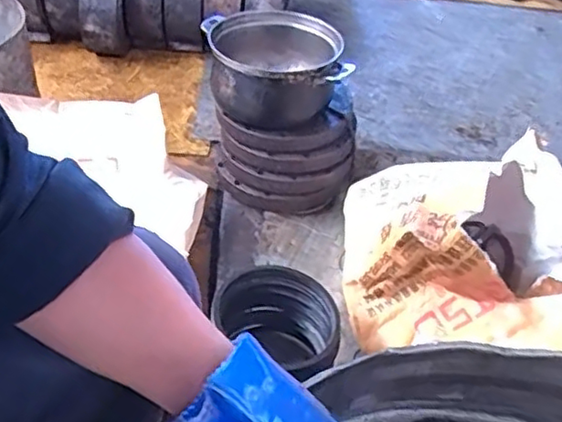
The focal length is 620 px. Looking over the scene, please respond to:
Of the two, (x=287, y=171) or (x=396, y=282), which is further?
(x=287, y=171)

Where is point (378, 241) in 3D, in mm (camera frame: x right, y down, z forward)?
(131, 40, 847)

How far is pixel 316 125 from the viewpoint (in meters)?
1.005

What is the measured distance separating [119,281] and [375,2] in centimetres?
159.8

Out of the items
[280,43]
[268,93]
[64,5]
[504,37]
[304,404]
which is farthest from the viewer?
[504,37]

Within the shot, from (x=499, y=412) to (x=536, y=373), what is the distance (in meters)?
0.066

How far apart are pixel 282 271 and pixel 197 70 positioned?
0.735 meters

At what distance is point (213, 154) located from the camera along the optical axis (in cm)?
119.0

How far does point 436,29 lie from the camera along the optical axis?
5.380 feet

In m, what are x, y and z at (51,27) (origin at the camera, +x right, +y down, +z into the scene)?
(-0.517, -0.414, 1.376)

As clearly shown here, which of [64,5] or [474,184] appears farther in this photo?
[64,5]

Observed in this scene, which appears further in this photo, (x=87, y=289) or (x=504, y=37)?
(x=504, y=37)

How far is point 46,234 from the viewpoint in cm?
36.9

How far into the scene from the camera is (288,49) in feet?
3.562

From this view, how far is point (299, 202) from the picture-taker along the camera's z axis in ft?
3.439

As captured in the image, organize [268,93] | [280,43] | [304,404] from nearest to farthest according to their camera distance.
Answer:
[304,404] < [268,93] < [280,43]

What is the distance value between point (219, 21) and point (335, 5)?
2.572 feet

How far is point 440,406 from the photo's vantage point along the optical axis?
0.535 meters

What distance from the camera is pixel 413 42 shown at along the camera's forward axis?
5.207 feet

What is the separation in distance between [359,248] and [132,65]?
778 mm

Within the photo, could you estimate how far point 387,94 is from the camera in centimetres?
139.4

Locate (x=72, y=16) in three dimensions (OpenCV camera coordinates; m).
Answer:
(-0.455, -0.425, 1.336)

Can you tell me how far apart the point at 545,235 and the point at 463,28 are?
3.099 feet
